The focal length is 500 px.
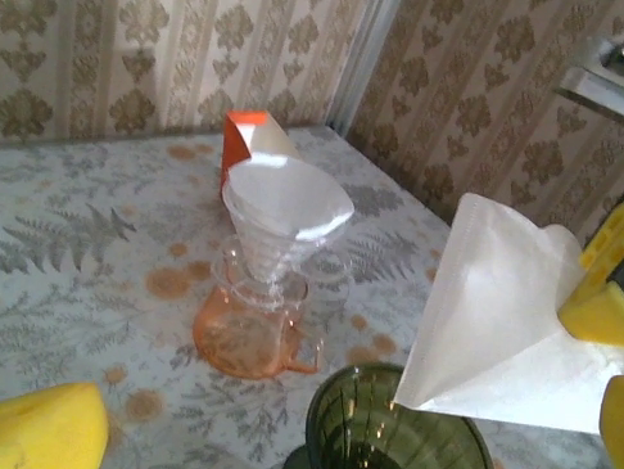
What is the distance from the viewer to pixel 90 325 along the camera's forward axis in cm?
46.3

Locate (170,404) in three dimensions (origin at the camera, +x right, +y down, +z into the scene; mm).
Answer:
(-118, 141, 428)

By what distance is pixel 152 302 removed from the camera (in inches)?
19.89

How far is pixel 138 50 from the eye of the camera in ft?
2.25

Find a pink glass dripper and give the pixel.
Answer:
(256, 320)

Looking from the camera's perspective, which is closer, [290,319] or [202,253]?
[290,319]

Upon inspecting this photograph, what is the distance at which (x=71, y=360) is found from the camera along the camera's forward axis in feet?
1.42

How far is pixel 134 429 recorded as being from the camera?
402 millimetres

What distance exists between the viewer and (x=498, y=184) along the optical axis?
2.657 ft

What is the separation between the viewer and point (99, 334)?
45.9cm

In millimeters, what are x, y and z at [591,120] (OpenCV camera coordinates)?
(399, -163, 682)

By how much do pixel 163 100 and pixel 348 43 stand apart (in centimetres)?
37.2

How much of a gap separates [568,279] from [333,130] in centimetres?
83.8

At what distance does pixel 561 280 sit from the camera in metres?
0.22

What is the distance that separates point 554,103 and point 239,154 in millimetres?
473

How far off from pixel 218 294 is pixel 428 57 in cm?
60.2

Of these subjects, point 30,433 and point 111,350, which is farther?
point 111,350

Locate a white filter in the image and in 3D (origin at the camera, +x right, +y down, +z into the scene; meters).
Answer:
(288,199), at (-0.019, -0.029, 0.413)

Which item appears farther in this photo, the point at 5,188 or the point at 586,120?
the point at 586,120
